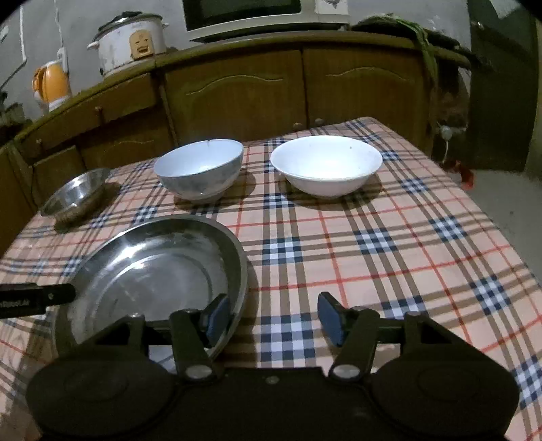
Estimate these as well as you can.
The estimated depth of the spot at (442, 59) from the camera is 471 mm.
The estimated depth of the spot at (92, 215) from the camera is 379 mm.
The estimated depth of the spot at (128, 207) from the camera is 379 mm.
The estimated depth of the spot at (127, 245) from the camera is 245 mm.
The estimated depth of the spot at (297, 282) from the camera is 231 mm.
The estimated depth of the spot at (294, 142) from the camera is 373 mm.
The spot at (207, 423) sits 40 mm from the camera.
